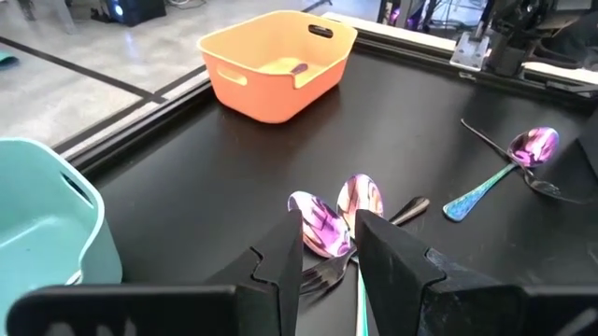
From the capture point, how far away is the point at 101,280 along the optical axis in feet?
0.641

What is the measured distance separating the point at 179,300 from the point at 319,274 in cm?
22.1

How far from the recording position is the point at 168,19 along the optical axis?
2929 mm

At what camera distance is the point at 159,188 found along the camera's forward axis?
0.305 m

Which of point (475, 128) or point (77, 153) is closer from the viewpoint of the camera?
point (77, 153)

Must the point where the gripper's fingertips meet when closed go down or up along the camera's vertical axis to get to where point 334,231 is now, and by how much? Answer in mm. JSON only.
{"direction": "down", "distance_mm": 31}

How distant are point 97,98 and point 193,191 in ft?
6.612

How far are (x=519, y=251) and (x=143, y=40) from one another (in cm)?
298.4

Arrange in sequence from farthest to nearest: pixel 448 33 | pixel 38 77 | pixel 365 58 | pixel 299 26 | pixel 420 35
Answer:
pixel 448 33
pixel 38 77
pixel 420 35
pixel 365 58
pixel 299 26

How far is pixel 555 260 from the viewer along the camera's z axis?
0.265 m

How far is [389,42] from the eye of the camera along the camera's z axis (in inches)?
23.08

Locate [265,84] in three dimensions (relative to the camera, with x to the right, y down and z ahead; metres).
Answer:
(-0.040, -0.096, 0.337)

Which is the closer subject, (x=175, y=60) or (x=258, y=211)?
(x=258, y=211)

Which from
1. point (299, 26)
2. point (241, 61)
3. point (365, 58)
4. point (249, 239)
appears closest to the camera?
point (249, 239)

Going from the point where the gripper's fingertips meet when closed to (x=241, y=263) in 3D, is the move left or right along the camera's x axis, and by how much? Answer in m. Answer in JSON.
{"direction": "left", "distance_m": 0.023}

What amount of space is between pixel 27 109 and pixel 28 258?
2.105 m

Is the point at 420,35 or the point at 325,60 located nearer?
the point at 325,60

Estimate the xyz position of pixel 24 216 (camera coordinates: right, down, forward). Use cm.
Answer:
(-23.6, 3.8, 25.5)

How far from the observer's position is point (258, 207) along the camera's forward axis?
293mm

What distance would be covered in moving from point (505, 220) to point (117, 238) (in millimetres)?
363

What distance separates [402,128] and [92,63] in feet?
8.398

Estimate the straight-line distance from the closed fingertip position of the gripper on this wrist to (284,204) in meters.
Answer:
0.190

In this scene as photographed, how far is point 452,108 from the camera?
17.36 inches

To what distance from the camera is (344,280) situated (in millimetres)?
243

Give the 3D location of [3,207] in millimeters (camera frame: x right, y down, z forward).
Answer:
(-249, 31, 250)

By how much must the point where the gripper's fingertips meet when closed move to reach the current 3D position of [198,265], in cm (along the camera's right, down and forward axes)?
(-9.5, 5.8, 13.7)

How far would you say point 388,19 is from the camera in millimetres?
2261
